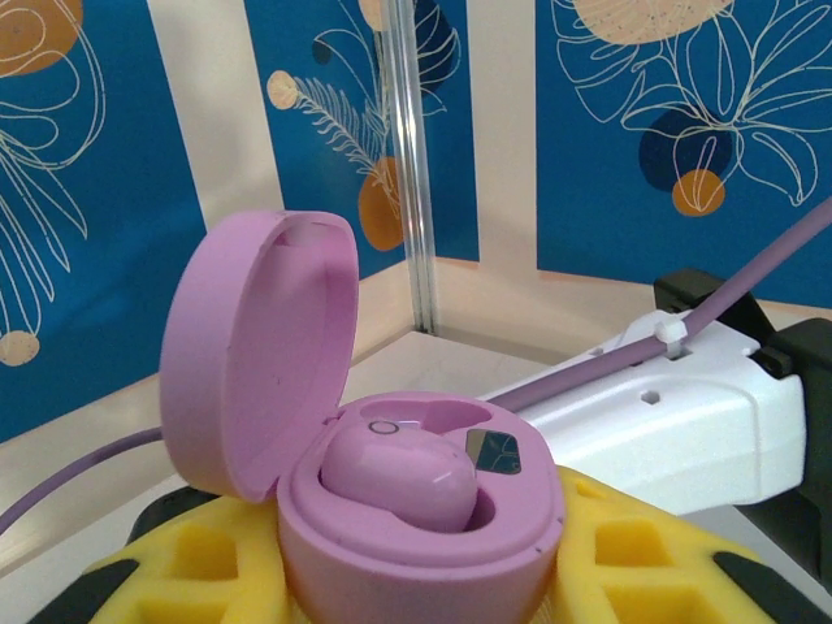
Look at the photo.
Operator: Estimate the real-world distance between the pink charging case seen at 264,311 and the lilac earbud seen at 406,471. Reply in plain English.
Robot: The 3D distance between the pink charging case seen at 264,311 and the lilac earbud seen at 406,471 comes to 1.3 inches.
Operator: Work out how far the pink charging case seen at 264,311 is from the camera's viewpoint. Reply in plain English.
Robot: Along the camera's viewing axis, the pink charging case seen at 264,311 is 3.1 inches out.
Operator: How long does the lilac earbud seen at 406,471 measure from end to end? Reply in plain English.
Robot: The span of the lilac earbud seen at 406,471 along its longest direction is 0.8 inches.
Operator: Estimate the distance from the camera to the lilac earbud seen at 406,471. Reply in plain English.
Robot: The lilac earbud seen at 406,471 sits 2.5 inches from the camera.
